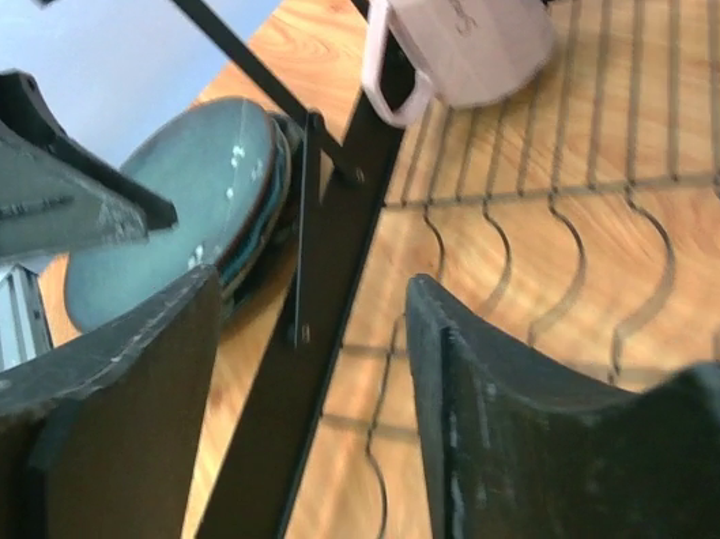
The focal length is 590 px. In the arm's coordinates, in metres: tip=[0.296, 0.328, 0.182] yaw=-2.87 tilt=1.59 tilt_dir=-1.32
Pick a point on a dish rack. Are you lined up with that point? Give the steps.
Dish rack: at (618, 138)
Where the gripper would land if lowered straight down: (514, 446)
Gap right in the picture: about 0.084 m
Gap up in the picture: about 0.134 m
Picture right, in the arm's axes = (cos(yaw), sin(yaw)) = (cos(-2.87), sin(-2.87)) = (-0.963, -0.268)
Picture up, in the arm's axes = (-sin(yaw), cos(yaw)) = (0.268, -0.963)
Move = gap right * picture right + gap up * picture up = 0.084 * (-0.963, -0.268) + 0.134 * (0.268, -0.963) = (-0.045, -0.152) m
Target = tip + move = (0.296, 0.328) + (-0.045, -0.152) = (0.251, 0.176) m
Distance to move = sqrt((-0.045)^2 + (-0.152)^2) = 0.159 m
Lined up (within 0.02 m)? 0.159 >= 0.02, so no
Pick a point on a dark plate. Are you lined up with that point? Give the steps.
Dark plate: at (206, 161)
Where the gripper would land if lowered straight down: (514, 446)
Gap right in the picture: about -0.197 m
Gap up in the picture: about 0.258 m
Picture right, in the arm's axes = (cos(yaw), sin(yaw)) = (cos(-2.87), sin(-2.87)) = (-0.963, -0.268)
Picture up, in the arm's axes = (-sin(yaw), cos(yaw)) = (0.268, -0.963)
Move = gap right * picture right + gap up * picture up = -0.197 * (-0.963, -0.268) + 0.258 * (0.268, -0.963) = (0.259, -0.196) m
Target = tip + move = (0.296, 0.328) + (0.259, -0.196) = (0.555, 0.132) m
Distance to move = sqrt(0.259^2 + (-0.196)^2) = 0.325 m
Lined up (within 0.02 m)? 0.325 >= 0.02, so no
